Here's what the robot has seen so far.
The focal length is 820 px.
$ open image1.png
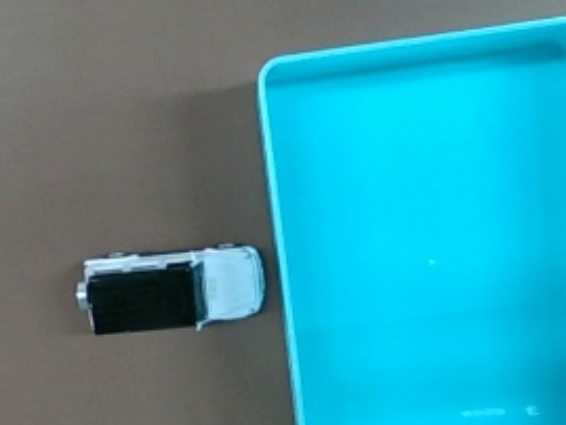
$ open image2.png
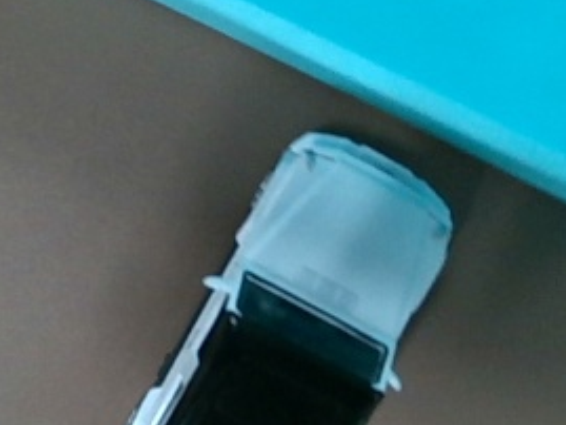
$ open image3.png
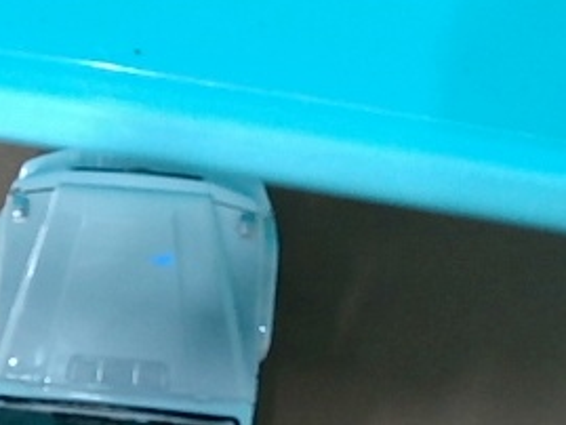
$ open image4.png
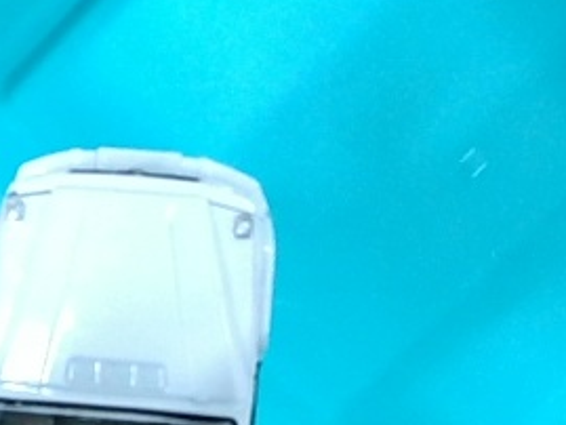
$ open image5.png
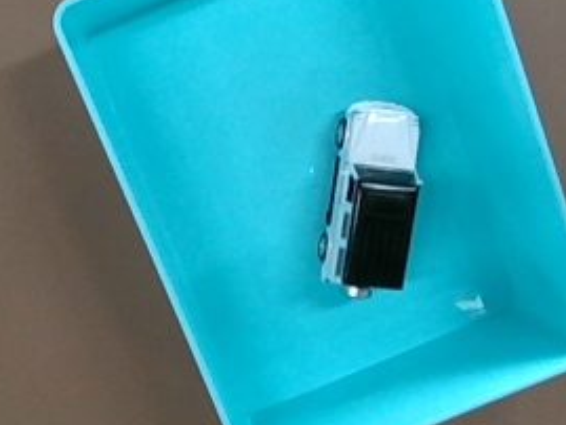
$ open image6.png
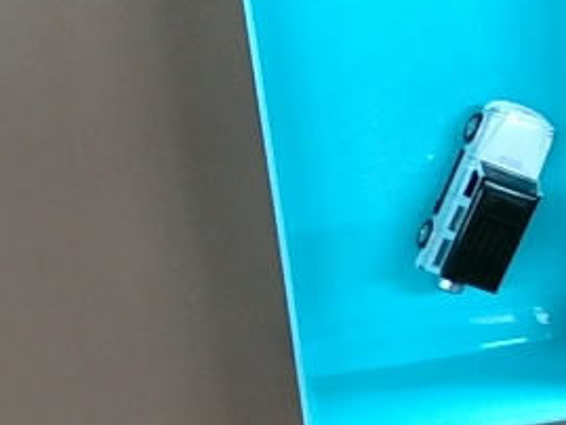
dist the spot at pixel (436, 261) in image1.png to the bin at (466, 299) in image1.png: 1.5 in.
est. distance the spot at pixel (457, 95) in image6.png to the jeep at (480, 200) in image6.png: 3.3 in.
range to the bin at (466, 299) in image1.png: 24.9 in.
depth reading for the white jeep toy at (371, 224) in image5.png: 21.5 in.
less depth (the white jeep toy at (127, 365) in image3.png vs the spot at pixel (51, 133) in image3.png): The white jeep toy at (127, 365) in image3.png.
